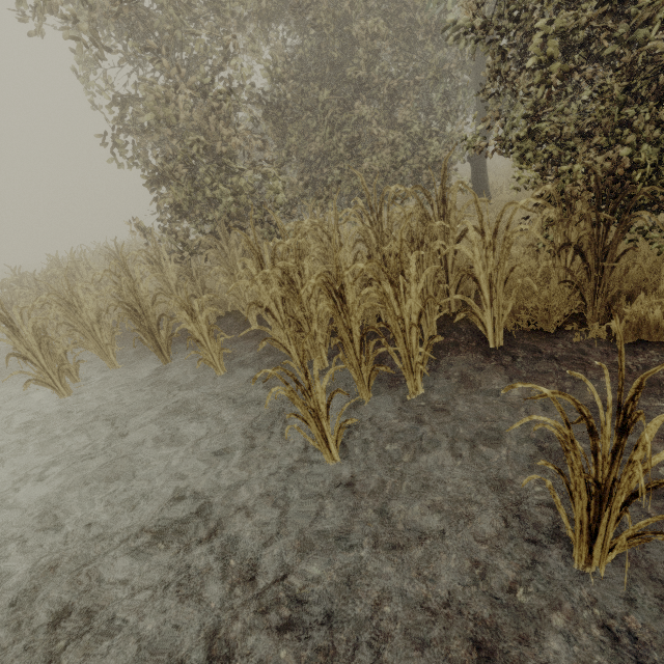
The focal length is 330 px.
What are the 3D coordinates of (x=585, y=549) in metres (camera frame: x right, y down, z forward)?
(1.30, 1.11, 1.70)

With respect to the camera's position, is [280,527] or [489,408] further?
[489,408]

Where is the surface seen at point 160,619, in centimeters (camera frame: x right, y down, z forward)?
(-107, 180, 207)

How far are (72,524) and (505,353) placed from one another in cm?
448

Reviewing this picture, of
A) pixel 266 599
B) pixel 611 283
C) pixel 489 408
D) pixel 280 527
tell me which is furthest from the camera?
pixel 611 283

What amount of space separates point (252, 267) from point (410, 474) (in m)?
2.68

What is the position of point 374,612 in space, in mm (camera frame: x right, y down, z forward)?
(232, 1549, 1832)

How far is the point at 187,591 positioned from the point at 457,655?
65.8 inches

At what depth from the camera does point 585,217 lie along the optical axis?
3.23m

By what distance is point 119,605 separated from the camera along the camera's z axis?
7.30ft

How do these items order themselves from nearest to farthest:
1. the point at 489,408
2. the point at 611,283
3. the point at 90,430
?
the point at 489,408
the point at 611,283
the point at 90,430

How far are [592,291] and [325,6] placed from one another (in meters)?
6.85

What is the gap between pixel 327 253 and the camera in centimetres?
440

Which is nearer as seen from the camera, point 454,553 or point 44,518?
point 454,553

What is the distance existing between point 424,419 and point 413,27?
8.06m

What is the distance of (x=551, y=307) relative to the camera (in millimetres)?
3502

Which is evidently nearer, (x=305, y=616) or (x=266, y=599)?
(x=305, y=616)

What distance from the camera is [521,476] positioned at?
7.52ft

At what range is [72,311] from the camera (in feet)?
19.9

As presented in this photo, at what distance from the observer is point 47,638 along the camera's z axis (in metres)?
2.15

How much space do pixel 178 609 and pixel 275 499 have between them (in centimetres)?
86

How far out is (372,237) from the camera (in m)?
4.72

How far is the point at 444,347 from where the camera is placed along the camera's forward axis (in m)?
3.96
